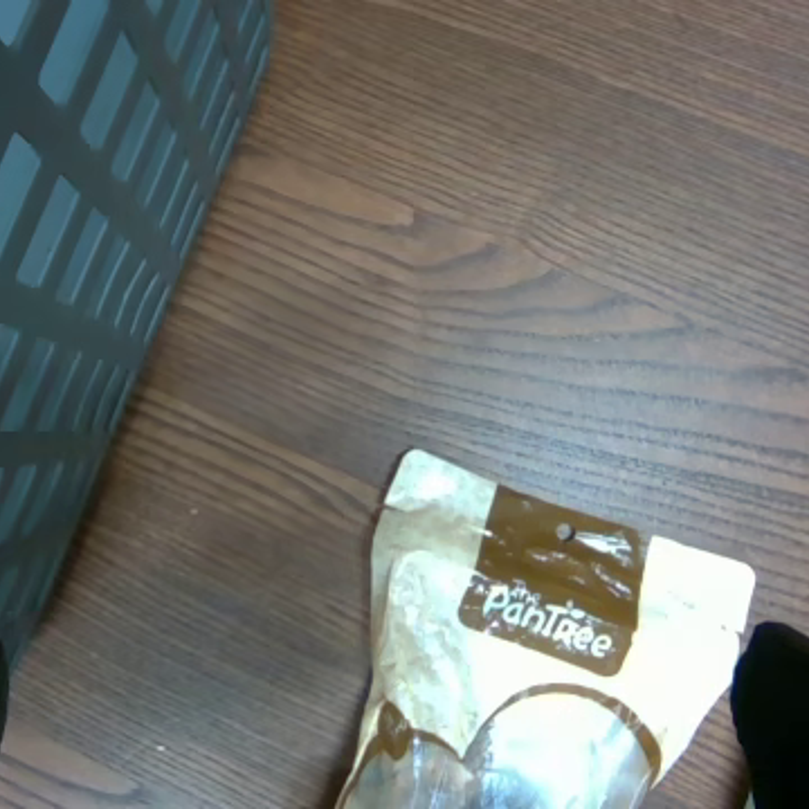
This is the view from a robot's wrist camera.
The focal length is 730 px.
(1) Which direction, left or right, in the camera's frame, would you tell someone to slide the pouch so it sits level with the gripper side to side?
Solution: left
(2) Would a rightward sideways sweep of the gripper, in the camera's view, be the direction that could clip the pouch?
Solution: yes
